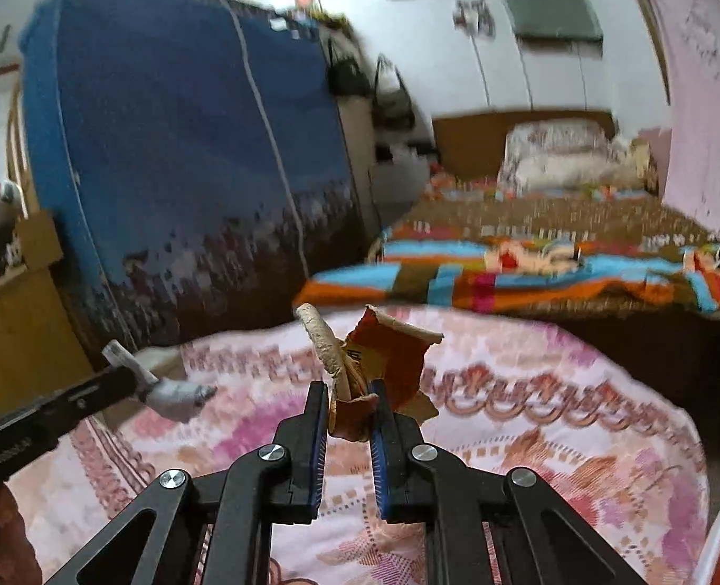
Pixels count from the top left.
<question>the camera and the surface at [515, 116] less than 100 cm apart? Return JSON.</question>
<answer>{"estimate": false}</answer>
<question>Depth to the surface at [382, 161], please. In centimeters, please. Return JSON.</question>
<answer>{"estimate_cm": 218.9}</answer>
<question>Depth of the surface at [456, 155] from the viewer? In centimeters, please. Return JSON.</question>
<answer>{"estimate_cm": 214.2}</answer>
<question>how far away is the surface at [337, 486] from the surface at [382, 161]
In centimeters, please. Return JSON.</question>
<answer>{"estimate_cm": 229.5}</answer>
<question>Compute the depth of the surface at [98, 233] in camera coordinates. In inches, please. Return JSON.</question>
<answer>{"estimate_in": 23.5}</answer>
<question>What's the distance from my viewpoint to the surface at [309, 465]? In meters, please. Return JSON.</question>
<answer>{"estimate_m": 0.072}</answer>
